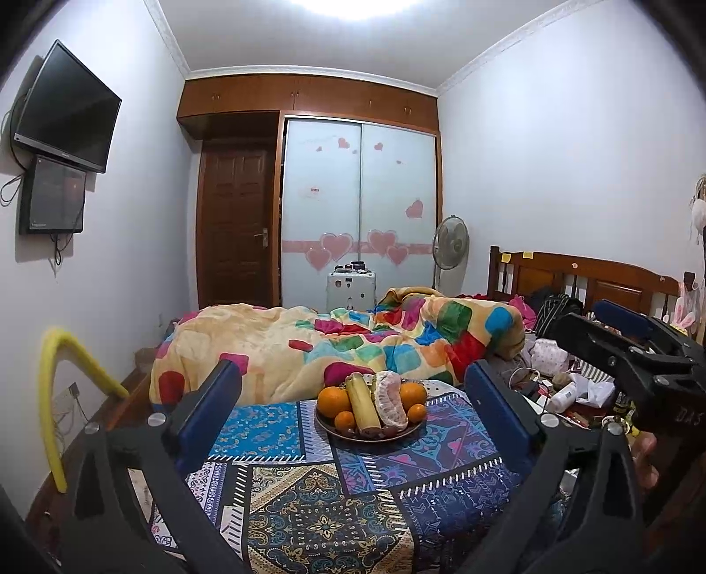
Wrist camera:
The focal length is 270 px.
Depth estimate for the surface at (370, 402), please. (Unit: m) Digits only. -> 0.407
the depth at the surface at (463, 266) in m? Digits only. -> 2.173
Could you tell me how far apart the surface at (336, 383) and the surface at (370, 402) really are in m? Digits only. -> 0.268
how far the surface at (492, 131) from the surface at (401, 187)
(Unit: m) Digits only. -> 1.005
Is the surface at (197, 373) more distant from the camera than 0.42 m? Answer yes or no. -> Yes
Which is further off, the surface at (401, 187) or the surface at (492, 131)? -> surface at (401, 187)
Which is nearer to the camera, would you say: the surface at (336, 383) or the surface at (298, 456)? -> surface at (298, 456)
For the log: distance between the surface at (197, 373) and the surface at (463, 266) in m? Digits only. -> 2.088
